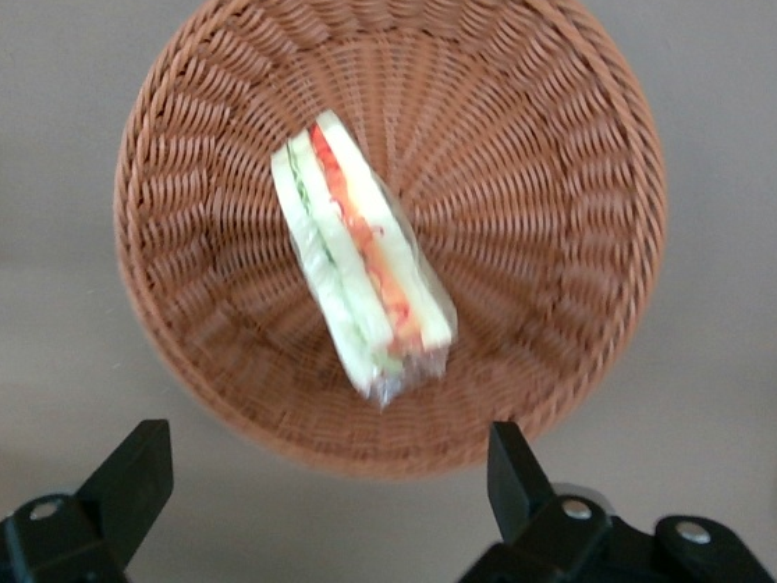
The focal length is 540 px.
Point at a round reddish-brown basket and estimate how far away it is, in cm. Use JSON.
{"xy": [203, 96], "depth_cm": 29.6}
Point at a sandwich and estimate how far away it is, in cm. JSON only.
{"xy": [364, 263], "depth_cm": 24.5}
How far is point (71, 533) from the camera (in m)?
0.10
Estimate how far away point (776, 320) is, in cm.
35.0
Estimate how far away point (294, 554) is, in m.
0.39
